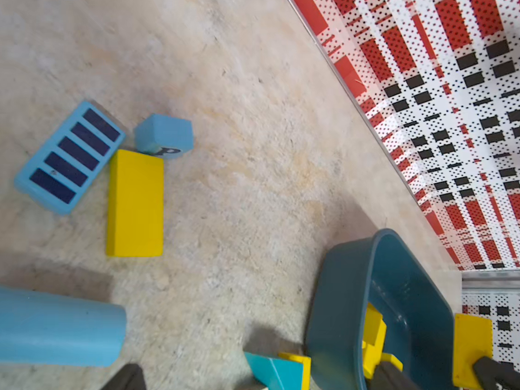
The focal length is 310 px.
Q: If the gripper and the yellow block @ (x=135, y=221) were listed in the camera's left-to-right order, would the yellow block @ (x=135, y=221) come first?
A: yes
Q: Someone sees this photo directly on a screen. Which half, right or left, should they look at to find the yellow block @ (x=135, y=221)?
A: left
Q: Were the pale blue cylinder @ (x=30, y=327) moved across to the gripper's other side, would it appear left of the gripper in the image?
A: no
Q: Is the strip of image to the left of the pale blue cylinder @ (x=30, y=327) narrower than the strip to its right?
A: yes
